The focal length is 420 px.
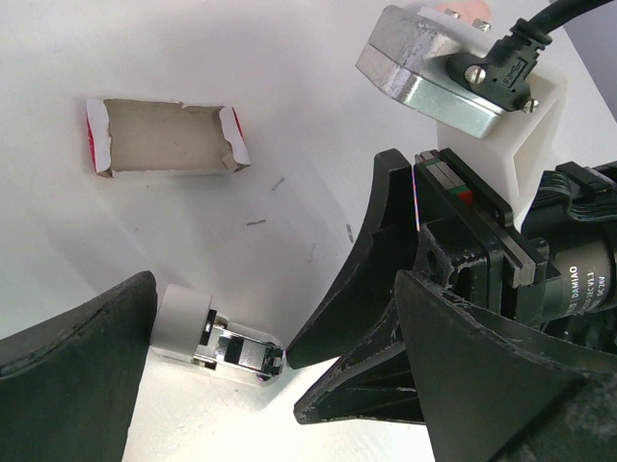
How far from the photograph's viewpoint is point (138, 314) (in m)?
0.13

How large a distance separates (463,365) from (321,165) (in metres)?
0.19

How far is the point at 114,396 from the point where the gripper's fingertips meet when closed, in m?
0.06

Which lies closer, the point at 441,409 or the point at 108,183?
the point at 441,409

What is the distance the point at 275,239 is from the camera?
24.1cm

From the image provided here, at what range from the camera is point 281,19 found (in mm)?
286

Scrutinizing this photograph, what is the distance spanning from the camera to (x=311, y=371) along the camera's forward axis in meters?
0.23

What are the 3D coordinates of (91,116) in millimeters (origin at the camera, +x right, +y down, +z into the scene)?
(-103, -54, 190)

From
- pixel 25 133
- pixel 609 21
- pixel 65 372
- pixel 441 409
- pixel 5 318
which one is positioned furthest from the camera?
pixel 609 21

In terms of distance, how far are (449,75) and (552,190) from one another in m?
0.08

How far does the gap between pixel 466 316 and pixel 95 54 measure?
0.700 feet

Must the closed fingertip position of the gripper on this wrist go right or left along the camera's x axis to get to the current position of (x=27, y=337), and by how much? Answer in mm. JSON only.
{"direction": "left", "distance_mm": 49}

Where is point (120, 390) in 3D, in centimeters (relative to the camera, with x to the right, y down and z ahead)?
(-5.2, 4.4, 11.2)

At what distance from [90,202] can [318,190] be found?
135mm

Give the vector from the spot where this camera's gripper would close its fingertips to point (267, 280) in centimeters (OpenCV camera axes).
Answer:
(-1.2, 0.9, 8.3)

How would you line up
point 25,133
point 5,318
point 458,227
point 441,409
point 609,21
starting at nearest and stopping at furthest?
point 441,409
point 458,227
point 5,318
point 25,133
point 609,21

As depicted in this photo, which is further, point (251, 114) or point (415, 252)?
point (251, 114)

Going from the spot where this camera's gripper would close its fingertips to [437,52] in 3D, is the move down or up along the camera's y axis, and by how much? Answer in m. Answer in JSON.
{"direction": "up", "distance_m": 0.066}

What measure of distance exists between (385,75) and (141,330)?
108 mm

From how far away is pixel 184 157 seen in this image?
0.22m

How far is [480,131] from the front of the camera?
127 millimetres

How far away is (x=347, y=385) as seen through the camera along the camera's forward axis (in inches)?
6.71

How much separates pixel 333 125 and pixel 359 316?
14.4 centimetres

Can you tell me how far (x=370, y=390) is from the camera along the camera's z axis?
0.548ft

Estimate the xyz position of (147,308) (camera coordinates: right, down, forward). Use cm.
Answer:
(-5.4, 2.6, 13.5)

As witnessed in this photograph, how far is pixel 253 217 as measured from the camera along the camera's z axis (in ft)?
0.78

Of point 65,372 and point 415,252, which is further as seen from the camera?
point 415,252
